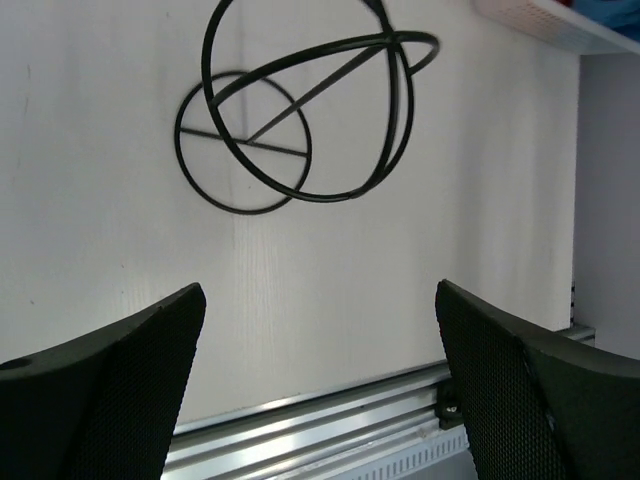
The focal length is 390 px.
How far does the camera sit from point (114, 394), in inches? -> 3.3
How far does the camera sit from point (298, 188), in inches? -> 16.7
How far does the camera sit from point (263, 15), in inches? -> 15.8
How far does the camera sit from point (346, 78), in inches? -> 17.7
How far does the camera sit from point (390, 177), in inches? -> 19.3
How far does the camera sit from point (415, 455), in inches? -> 21.2
